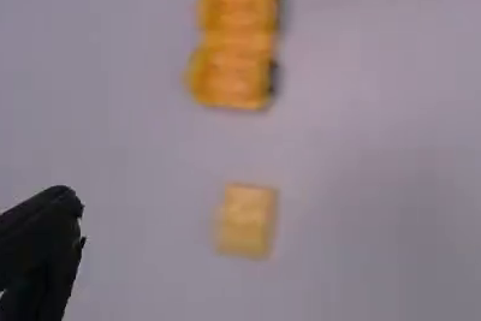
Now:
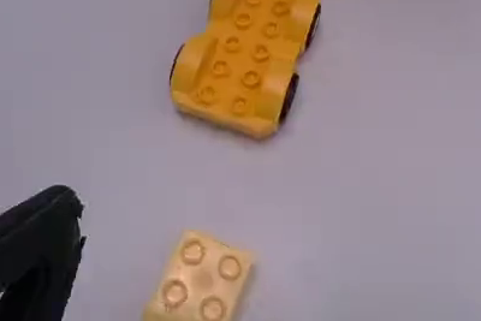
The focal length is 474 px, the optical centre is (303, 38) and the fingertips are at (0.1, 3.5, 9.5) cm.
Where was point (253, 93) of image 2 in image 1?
[244, 82]
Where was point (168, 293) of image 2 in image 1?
[226, 224]
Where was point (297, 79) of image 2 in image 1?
[275, 64]
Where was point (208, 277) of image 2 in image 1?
[247, 210]
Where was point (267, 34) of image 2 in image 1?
[244, 32]
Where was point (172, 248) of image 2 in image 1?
[221, 195]
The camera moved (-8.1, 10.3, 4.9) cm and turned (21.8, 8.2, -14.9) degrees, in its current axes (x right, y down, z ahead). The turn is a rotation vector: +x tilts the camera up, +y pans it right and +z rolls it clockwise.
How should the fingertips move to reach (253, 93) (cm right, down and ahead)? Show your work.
Match in image 1: (244, 82)
Lens distortion: small
With the camera's turn undone = (244, 82) rotated by (-21.8, -8.2, 14.9) degrees = (126, 253)
Parallax in y = 253 - 93 = 160 px
Pixels from centre = 253 - 38 = 215 px
Depth = (focal length * move down - pixels from centre * move ahead) / parallax = (474 * 10.3 - 215 * 4.9) / 160 = (4882.2 - 1053.5) / 160 = 3828.7 / 160 = 23.9 cm
Right of the camera = (x - centre x) * depth / focal length = (253 - 303) * 23.9 / 474 = -2.5 cm
Down from the camera = (y - centre y) * depth / focal length = (93 - 38) * 23.9 / 474 = 2.8 cm
Offset = (right, down, depth) - fingertips = (-2.5, 2.8, 23.9) - (0.1, 3.5, 9.5) = (-2.6, -0.7, 14.4) cm
Between the fingers? no
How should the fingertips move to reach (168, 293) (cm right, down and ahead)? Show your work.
Match in image 1: (226, 224)
Lens distortion: small
With the camera's turn undone = (226, 224) rotated by (-21.8, -8.2, 14.9) degrees = (33, 449)
Parallax in y = 449 - 293 = 156 px
Pixels from centre = 449 - 38 = 411 px
Depth = (focal length * move down - pixels from centre * move ahead) / parallax = (474 * 10.3 - 411 * 4.9) / 156 = (4882.2 - 2013.9) / 156 = 2868.3 / 156 = 18.4 cm
Right of the camera ~ -5.3 cm
Down from the camera ~ 10.1 cm
Offset = (right, down, depth) - fingertips = (-5.3, 10.1, 18.4) - (0.1, 3.5, 9.5) = (-5.4, 6.6, 8.9) cm
Between the fingers? no
